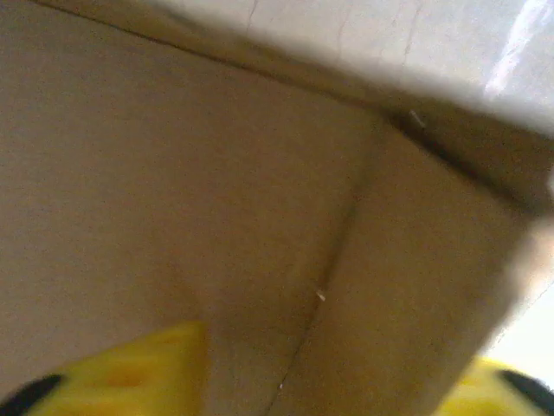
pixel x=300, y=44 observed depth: 0.098 m
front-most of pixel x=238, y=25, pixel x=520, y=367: pixel x=238, y=25
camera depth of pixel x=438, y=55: 0.095 m
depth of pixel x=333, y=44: 0.097 m
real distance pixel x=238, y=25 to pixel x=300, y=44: 0.019 m
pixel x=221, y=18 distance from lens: 0.096 m
